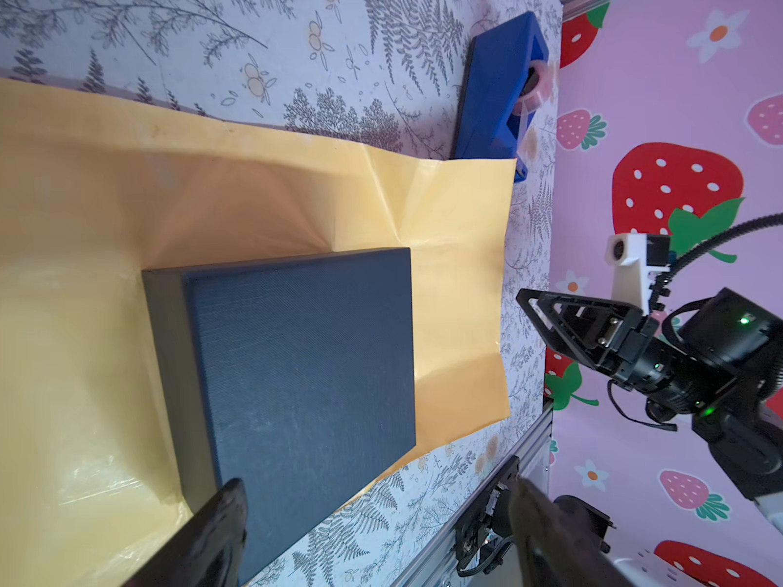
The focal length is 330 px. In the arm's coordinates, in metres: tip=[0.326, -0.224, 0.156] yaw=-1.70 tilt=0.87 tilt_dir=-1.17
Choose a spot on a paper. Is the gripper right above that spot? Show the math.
Paper: at (79, 188)
Going straight down, the gripper lands at: (260, 425)
Gap right in the picture ≈ -0.049 m
Gap up in the picture ≈ 0.098 m
Picture right, in the arm's axes = (cos(yaw), sin(yaw)) = (cos(-1.70), sin(-1.70)) = (-0.129, -0.992)
Picture up, in the arm's axes = (-sin(yaw), cos(yaw)) = (0.992, -0.129)
Move = gap right × picture right + gap up × picture up = -0.049 × (-0.129, -0.992) + 0.098 × (0.992, -0.129) = (0.104, 0.036) m
Goal = tip + move = (0.326, -0.224) + (0.104, 0.036) = (0.430, -0.188) m
Length of the move = √(0.104² + 0.036²) = 0.110 m
Lined up (within 0.02 m)? 0.110 ≥ 0.02, so no
